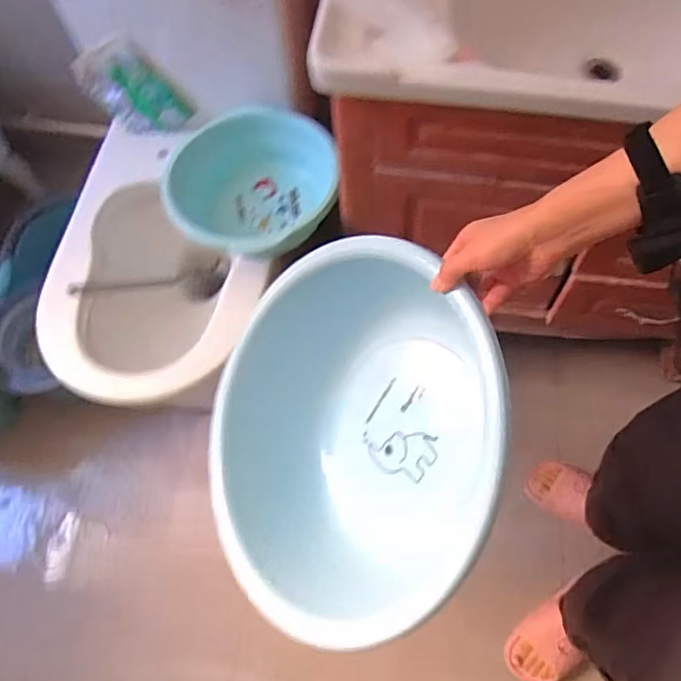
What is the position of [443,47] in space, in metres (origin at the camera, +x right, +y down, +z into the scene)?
(0.131, -0.365, 0.674)

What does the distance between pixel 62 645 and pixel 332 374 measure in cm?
88.7

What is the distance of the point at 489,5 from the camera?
826 millimetres

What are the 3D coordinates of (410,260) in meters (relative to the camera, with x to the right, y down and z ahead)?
(0.077, -0.087, 0.591)

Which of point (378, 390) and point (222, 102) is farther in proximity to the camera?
point (222, 102)

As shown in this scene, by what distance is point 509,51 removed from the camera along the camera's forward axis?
2.798 feet

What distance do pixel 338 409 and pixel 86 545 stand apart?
830 mm

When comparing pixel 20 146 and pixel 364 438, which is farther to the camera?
pixel 20 146

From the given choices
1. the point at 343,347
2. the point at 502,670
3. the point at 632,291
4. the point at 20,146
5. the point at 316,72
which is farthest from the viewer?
the point at 20,146

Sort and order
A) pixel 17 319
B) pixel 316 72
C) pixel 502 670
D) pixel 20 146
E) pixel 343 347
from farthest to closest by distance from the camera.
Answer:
pixel 20 146, pixel 17 319, pixel 502 670, pixel 343 347, pixel 316 72

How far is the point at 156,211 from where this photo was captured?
112.3cm

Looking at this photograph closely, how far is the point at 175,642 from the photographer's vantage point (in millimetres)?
1216

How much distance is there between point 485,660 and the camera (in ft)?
3.628

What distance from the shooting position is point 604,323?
1041 mm

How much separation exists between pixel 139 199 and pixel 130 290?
169 millimetres

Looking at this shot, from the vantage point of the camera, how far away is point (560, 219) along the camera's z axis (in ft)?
1.442

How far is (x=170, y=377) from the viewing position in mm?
949

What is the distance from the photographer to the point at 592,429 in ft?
4.413

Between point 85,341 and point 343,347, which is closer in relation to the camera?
point 343,347

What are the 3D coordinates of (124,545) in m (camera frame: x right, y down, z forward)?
(-0.438, 0.421, 1.316)

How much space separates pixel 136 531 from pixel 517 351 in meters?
0.957

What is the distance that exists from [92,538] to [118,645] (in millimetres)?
212

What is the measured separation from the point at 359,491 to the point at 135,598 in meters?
0.782
